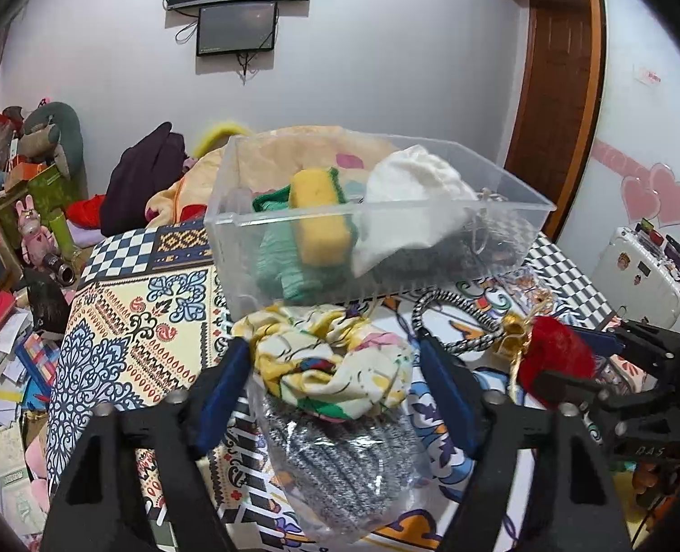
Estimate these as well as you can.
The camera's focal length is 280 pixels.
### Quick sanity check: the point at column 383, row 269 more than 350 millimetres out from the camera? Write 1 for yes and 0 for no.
0

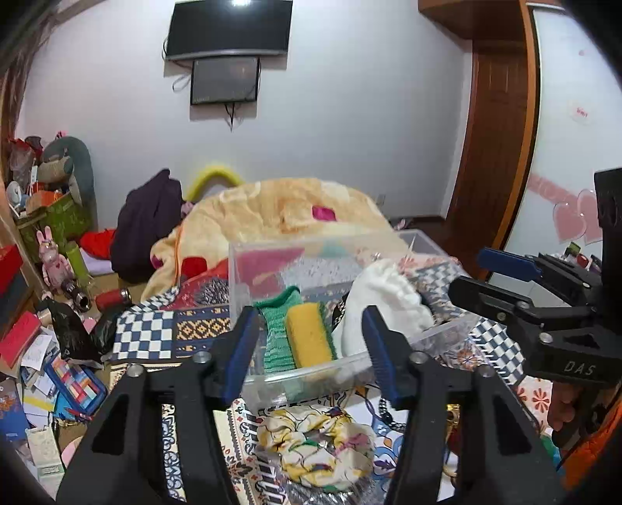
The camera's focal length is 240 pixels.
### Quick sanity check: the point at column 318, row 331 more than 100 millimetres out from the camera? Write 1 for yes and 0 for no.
1

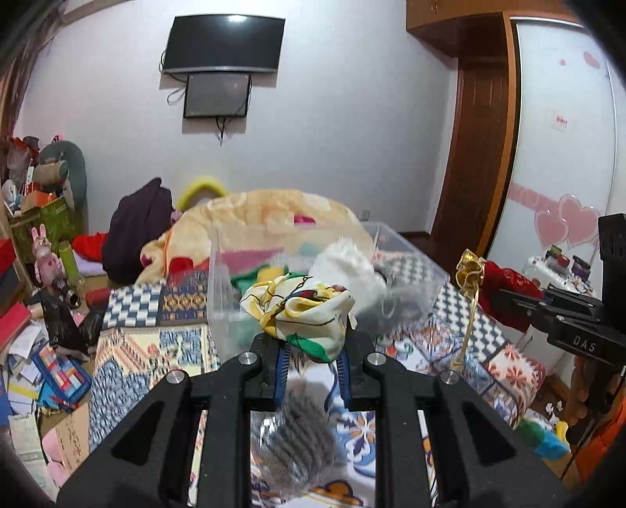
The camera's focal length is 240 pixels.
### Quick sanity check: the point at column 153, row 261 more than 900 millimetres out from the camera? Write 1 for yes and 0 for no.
0

